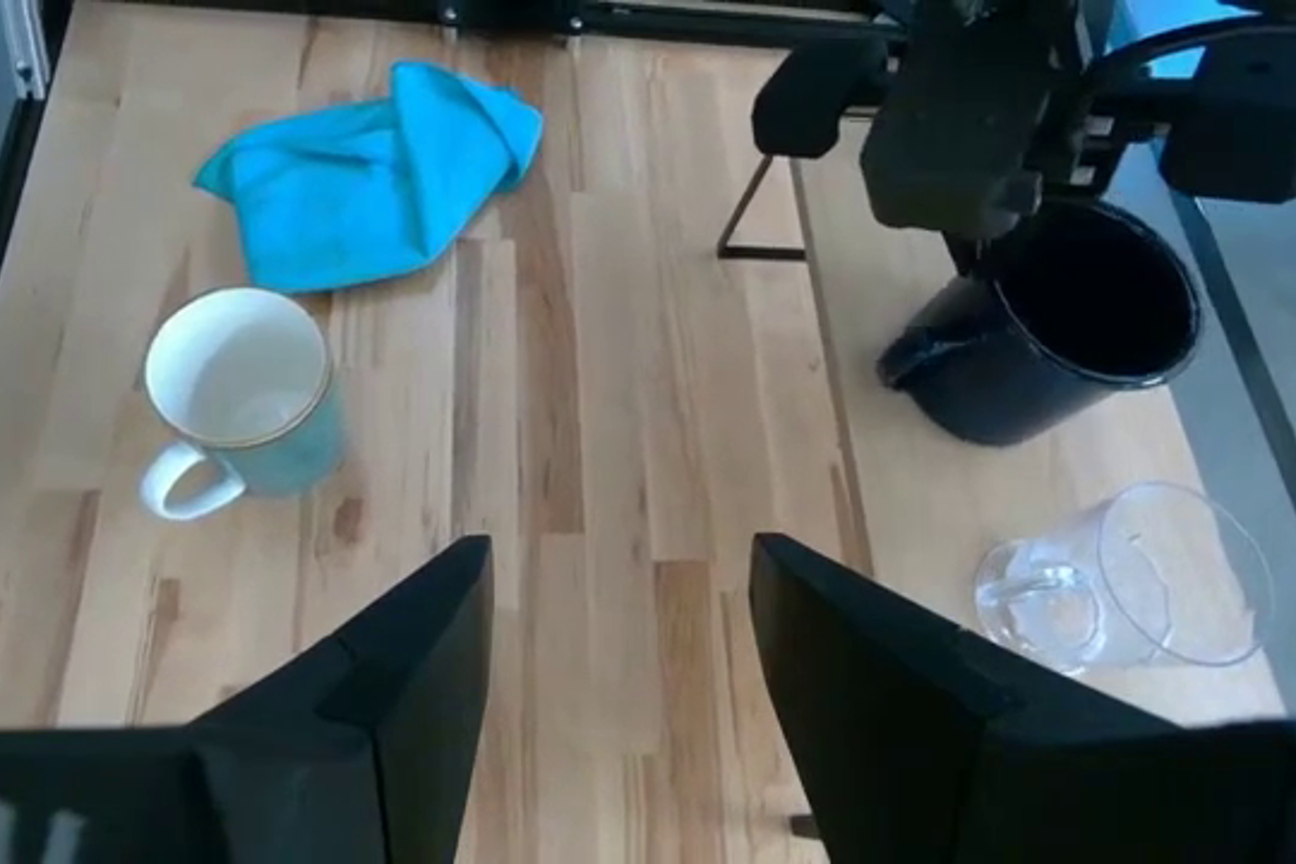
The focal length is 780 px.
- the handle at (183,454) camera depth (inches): 16.0
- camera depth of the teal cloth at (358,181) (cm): 58.3
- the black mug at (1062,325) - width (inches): 3.1
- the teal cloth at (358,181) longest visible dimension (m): 0.248
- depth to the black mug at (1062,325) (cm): 39.6
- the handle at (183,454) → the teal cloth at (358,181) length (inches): 10.7
